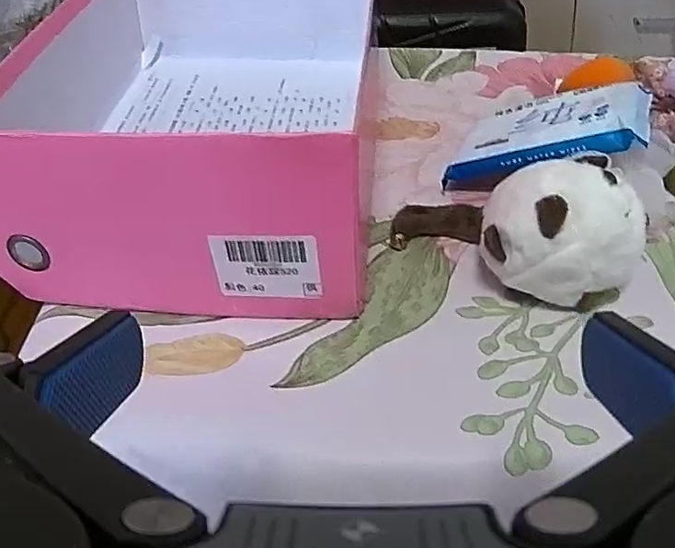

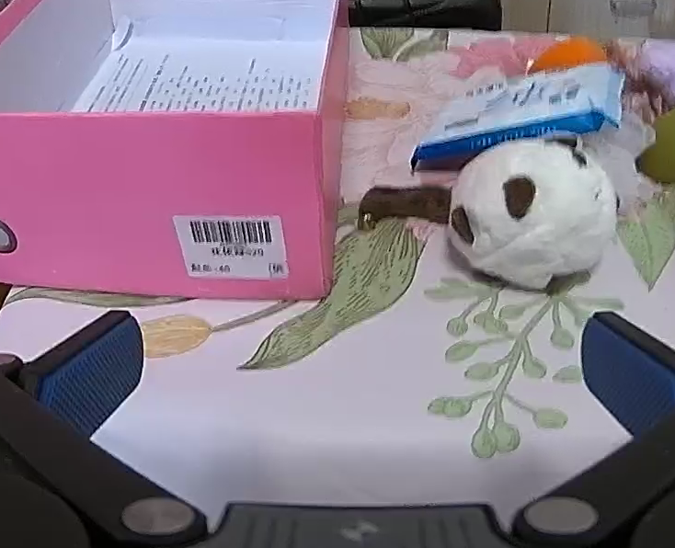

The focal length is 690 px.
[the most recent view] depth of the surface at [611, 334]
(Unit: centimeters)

Roughly 12.2 cm.

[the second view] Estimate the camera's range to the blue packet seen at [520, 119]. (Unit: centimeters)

Roughly 36.9 cm.

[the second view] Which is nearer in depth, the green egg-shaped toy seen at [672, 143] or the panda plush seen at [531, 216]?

The panda plush, I think.

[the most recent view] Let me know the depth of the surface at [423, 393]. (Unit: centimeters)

It's 29.9 cm away.

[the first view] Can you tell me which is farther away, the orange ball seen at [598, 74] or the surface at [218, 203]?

The orange ball seen at [598, 74] is more distant.

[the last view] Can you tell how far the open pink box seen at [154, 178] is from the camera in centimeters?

The depth is 28.7 cm.

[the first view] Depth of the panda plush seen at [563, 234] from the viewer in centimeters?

Maybe 29.7 cm.

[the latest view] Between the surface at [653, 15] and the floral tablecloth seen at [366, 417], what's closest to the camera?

The floral tablecloth seen at [366, 417] is closest.

